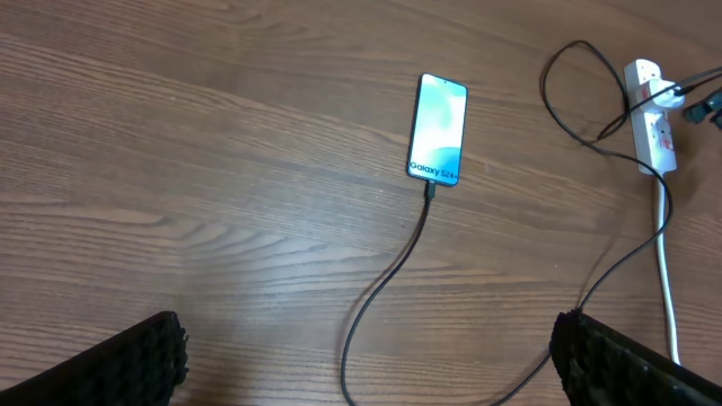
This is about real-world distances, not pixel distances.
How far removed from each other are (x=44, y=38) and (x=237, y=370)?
1.371ft

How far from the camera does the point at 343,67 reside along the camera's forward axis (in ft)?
1.630

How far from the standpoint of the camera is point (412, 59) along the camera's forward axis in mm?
532

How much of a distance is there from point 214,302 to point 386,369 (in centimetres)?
21.2

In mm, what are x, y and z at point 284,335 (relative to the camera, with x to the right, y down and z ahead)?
(-86, 148, 410)

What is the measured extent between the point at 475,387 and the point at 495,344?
60mm

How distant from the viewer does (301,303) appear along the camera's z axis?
0.421 m

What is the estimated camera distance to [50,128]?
38.3cm

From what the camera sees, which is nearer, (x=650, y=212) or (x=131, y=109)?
(x=131, y=109)

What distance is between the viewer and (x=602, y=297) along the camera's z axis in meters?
0.548

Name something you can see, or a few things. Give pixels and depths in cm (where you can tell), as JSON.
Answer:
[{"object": "socket", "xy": [653, 128], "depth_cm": 61.9}, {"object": "phone", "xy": [438, 128], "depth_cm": 51.2}, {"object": "thick white cord", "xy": [663, 266]}]

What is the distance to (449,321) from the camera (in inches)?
18.45

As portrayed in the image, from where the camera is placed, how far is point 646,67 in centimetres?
64.0

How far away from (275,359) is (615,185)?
586 mm

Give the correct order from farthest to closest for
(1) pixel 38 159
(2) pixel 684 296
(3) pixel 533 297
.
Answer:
(2) pixel 684 296, (3) pixel 533 297, (1) pixel 38 159

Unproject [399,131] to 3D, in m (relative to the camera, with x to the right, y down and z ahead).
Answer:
(0.052, -0.099, 0.502)

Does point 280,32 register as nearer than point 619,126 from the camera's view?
Yes

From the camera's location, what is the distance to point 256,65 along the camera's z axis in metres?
0.461
